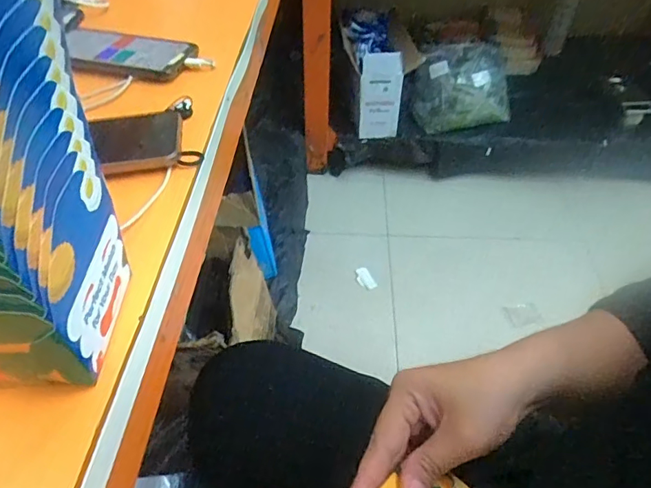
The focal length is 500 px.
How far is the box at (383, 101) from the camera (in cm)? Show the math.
Edges: (382, 52), (379, 138)
Real size ≈ 26.1 cm
Apparent size = sqrt((382 - 379)^2 + (138 - 52)^2) = 86 px
Distance from the camera = focal length * real size / apparent size = 500 * 26.1 / 86 = 151.7 cm
